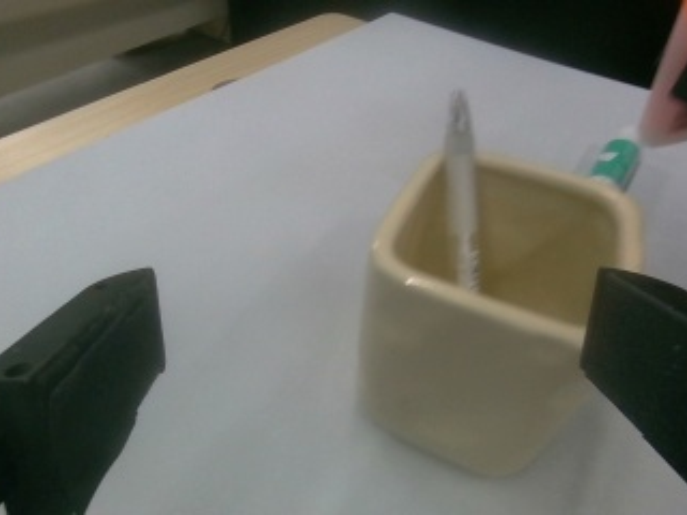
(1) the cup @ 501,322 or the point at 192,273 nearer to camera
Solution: the cup @ 501,322
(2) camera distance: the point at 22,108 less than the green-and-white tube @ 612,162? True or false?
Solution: false
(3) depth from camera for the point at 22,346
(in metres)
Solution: approx. 0.063 m
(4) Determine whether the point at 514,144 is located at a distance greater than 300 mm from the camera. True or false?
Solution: true
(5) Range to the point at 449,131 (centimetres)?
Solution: approx. 17.8 cm
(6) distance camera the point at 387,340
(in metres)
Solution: approx. 0.164 m
